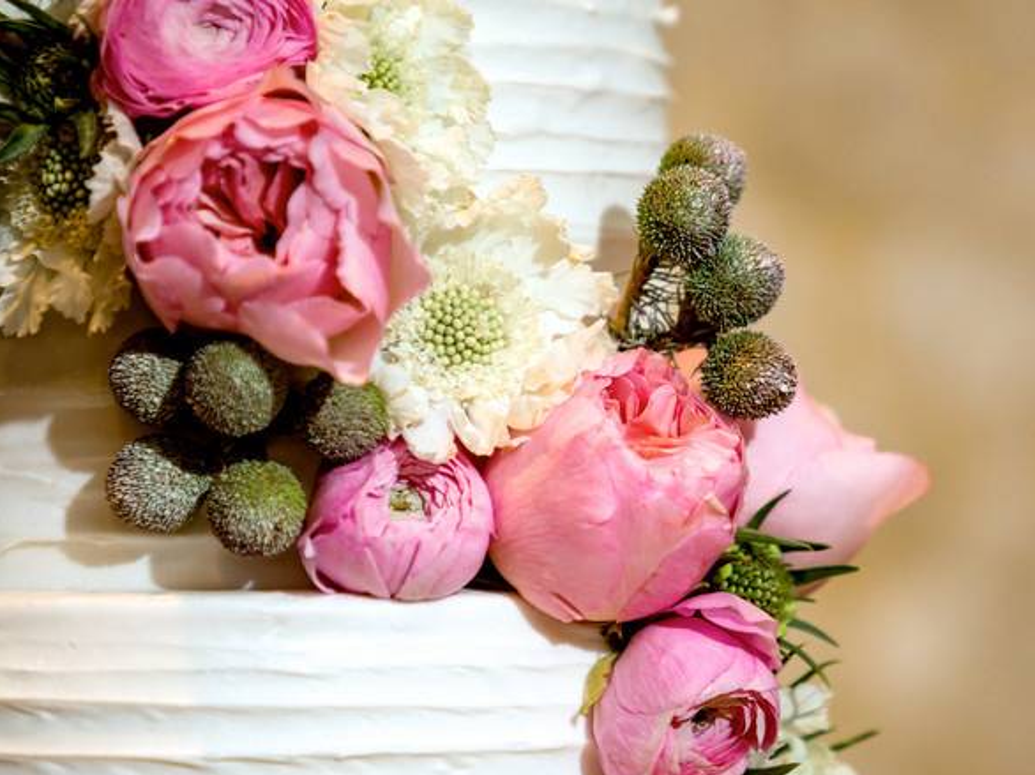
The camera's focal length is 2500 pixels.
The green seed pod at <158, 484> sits 418 millimeters from the camera.
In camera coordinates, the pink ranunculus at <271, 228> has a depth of 406 millimeters.
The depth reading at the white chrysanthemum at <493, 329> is 432 millimeters.
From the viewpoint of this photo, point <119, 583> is 432 millimeters away.
